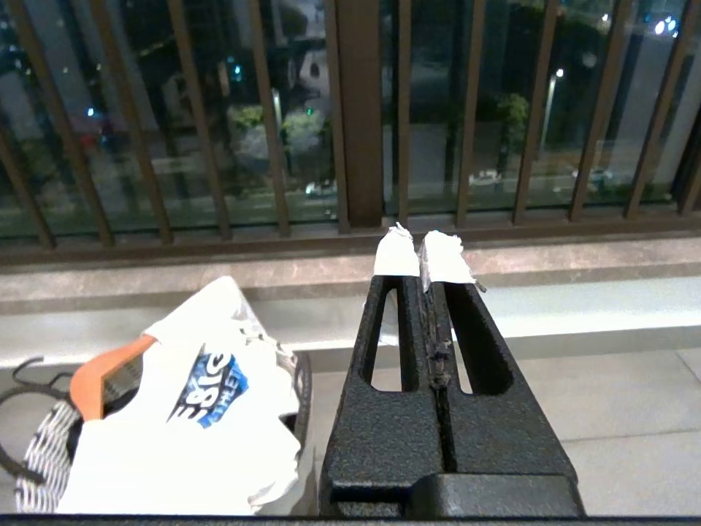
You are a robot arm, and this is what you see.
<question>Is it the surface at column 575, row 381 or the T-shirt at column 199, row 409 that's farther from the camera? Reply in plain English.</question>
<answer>Ranking the surface at column 575, row 381 and the T-shirt at column 199, row 409 by depth, the farther comes out as the surface at column 575, row 381.</answer>
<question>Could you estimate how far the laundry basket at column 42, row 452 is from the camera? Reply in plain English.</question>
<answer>The estimated depth of the laundry basket at column 42, row 452 from the camera is 64.1 centimeters.</answer>
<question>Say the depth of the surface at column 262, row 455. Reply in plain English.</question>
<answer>The surface at column 262, row 455 sits 54.8 centimeters from the camera.</answer>
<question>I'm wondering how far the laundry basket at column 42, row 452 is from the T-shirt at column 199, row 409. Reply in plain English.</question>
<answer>A straight line from the T-shirt at column 199, row 409 to the laundry basket at column 42, row 452 would be 20.9 centimeters long.</answer>
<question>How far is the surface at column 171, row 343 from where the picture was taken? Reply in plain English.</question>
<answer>The surface at column 171, row 343 lies at roughly 74.5 centimeters from the camera.</answer>
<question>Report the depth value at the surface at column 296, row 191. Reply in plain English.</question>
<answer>The z-distance from the camera to the surface at column 296, row 191 is 100.9 centimeters.</answer>
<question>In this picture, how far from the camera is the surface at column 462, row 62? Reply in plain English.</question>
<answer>The estimated depth of the surface at column 462, row 62 from the camera is 84.6 centimeters.</answer>
